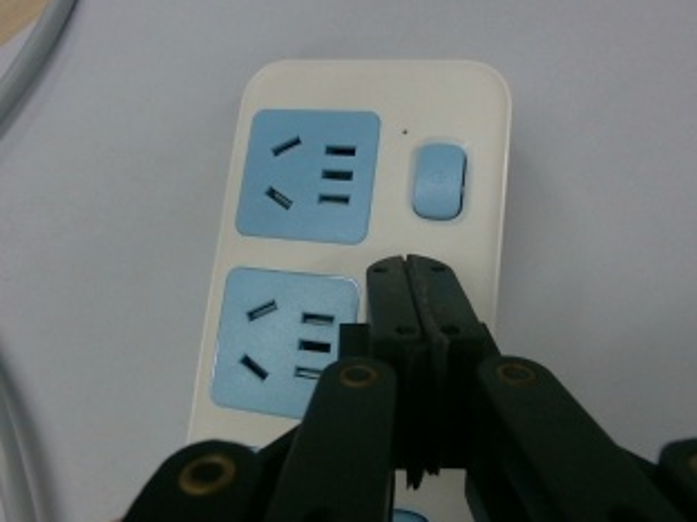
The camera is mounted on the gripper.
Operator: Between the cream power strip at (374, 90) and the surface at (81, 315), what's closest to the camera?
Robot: cream power strip at (374, 90)
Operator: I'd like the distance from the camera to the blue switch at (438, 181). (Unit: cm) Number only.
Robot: 11.2
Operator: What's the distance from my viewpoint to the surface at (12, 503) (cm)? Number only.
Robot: 14.7
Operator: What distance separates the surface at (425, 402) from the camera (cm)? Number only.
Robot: 7.6
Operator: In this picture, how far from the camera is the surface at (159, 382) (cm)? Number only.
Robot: 15.3
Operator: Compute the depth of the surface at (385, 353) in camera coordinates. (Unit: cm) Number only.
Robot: 7.6
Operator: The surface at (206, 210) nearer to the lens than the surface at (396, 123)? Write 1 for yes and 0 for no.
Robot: 0
